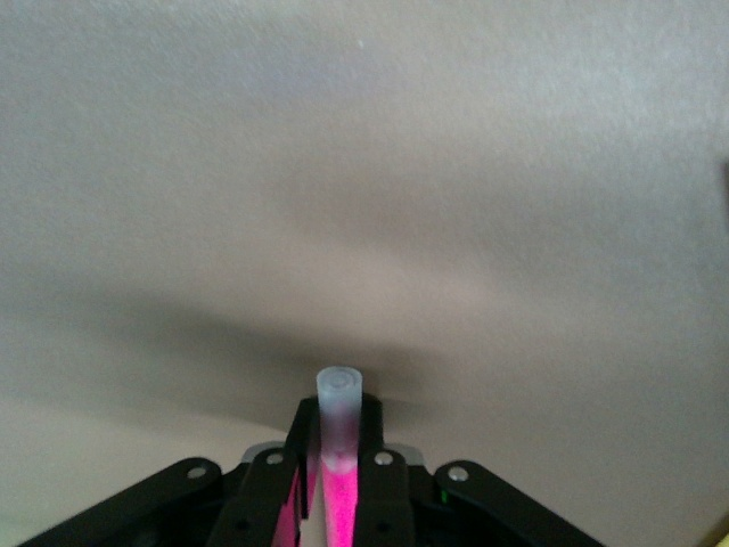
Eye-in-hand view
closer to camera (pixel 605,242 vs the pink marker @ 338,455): pixel 605,242
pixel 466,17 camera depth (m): 0.107
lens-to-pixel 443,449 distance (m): 0.160
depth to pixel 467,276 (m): 0.133
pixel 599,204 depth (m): 0.121
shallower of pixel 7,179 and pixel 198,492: pixel 198,492
